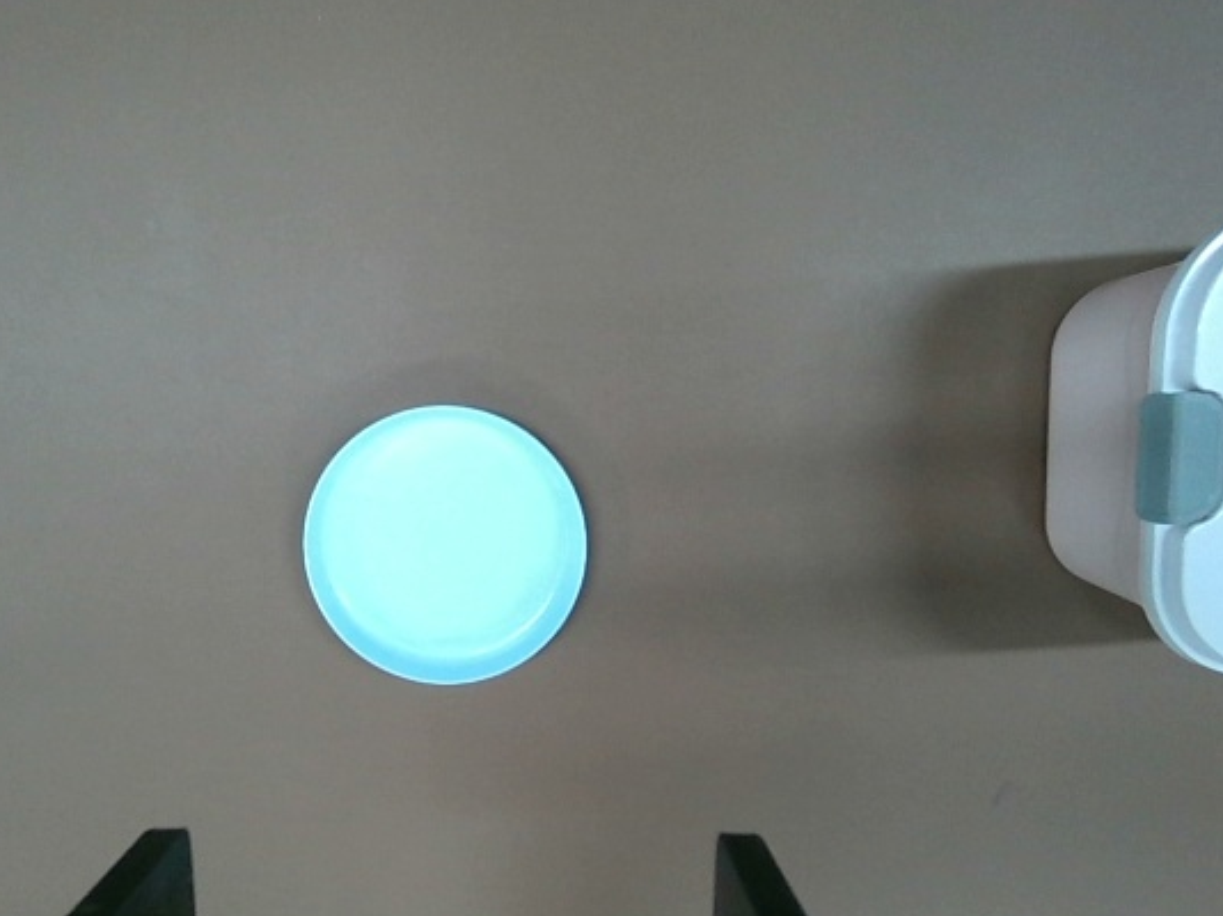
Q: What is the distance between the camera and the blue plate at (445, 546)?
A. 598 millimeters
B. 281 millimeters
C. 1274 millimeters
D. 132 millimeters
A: A
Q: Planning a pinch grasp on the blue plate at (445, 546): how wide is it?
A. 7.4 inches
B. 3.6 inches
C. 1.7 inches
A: A
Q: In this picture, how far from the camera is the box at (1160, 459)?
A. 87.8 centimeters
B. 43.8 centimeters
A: B
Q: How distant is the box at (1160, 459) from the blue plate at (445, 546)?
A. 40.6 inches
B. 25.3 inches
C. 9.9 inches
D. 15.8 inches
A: D
